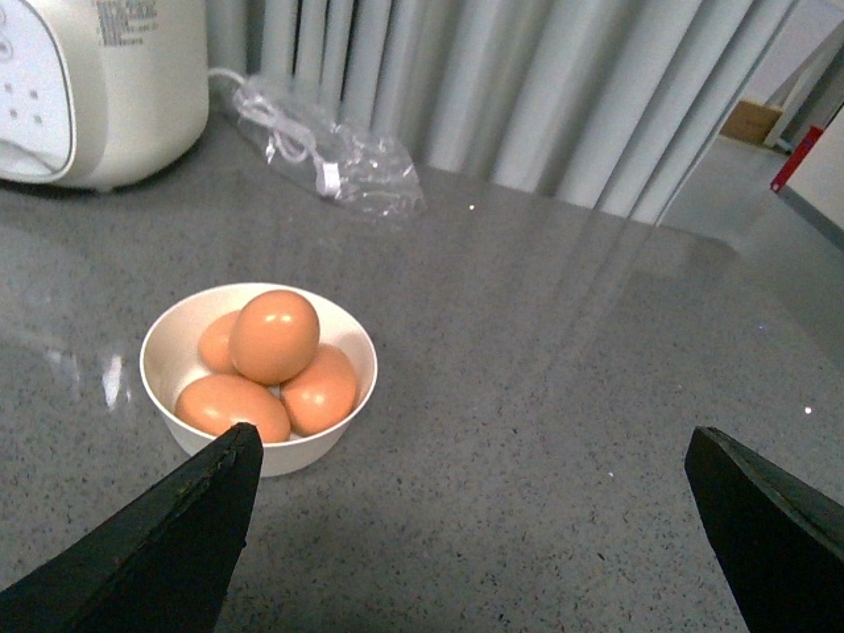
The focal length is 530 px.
<question>is the robot hand on the right or left of the bowl near x=172, y=365 in this shot?</question>
<answer>right</answer>
<question>which way from the gripper is the appliance near x=103, y=78 in the image, left or right?</question>
<answer>left</answer>
<question>The bowl near x=172, y=365 remains still. In the picture, must the appliance near x=103, y=78 travel down or up to get to it?</question>
<answer>down</answer>
<question>Does a forward move of 20 centimeters leave the gripper's fingertips short of the appliance near x=103, y=78?</question>
<answer>yes</answer>
